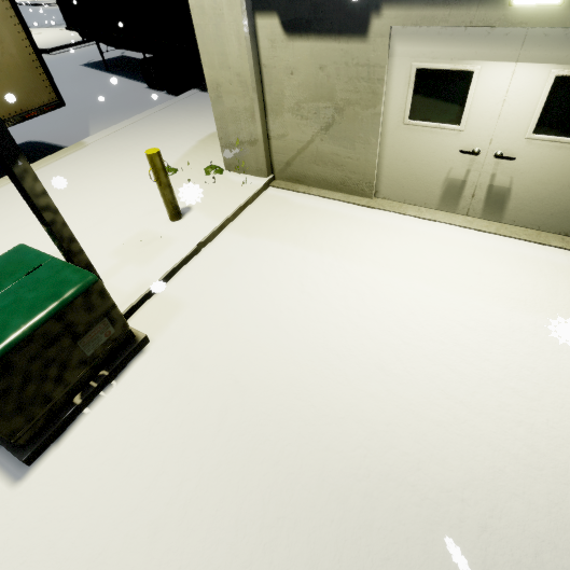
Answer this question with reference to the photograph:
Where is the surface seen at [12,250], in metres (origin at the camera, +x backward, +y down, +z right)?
(-3.75, -0.38, -2.90)

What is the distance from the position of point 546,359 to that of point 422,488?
6.40 ft

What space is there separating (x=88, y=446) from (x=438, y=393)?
337cm

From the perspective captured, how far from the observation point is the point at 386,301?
428 cm

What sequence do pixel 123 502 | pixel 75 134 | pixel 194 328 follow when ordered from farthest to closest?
1. pixel 75 134
2. pixel 194 328
3. pixel 123 502

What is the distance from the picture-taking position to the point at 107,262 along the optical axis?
16.5ft

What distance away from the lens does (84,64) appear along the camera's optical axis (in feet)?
52.8

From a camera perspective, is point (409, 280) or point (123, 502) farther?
point (409, 280)

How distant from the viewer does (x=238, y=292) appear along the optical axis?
460 centimetres

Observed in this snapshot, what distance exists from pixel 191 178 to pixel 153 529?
556 cm

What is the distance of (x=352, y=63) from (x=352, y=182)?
1818mm

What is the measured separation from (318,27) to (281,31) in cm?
58

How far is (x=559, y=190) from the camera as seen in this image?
4436 millimetres

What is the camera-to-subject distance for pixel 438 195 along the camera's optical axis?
5300 mm

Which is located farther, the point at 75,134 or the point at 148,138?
the point at 75,134

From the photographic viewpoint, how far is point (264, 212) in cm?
589

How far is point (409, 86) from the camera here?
445 cm

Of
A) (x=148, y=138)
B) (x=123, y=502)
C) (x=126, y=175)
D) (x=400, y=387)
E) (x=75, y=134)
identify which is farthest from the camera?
(x=75, y=134)

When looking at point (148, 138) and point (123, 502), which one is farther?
point (148, 138)

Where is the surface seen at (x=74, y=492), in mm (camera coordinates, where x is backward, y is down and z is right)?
(-3119, 1764, -1791)

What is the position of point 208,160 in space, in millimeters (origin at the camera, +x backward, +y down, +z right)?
(-7166, -2652, -1605)

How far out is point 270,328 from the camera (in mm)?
4150

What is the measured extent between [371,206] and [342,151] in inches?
40.4
